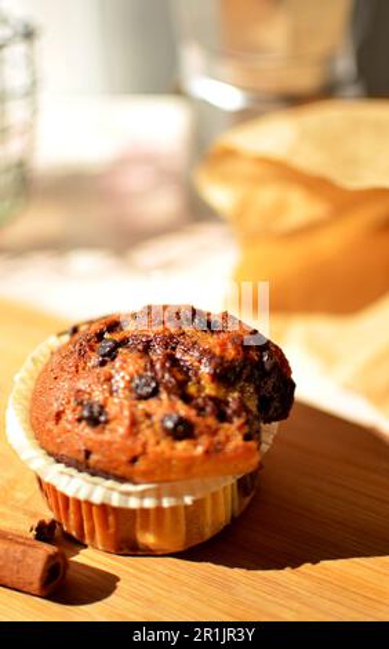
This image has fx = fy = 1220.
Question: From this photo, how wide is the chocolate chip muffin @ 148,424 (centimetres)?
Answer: approx. 7 centimetres

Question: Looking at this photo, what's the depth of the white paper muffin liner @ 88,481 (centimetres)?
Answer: approx. 32 centimetres

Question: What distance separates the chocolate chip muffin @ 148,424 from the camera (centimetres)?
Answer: approx. 31 centimetres

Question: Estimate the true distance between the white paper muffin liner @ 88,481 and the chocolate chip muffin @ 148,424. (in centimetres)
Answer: approx. 2 centimetres

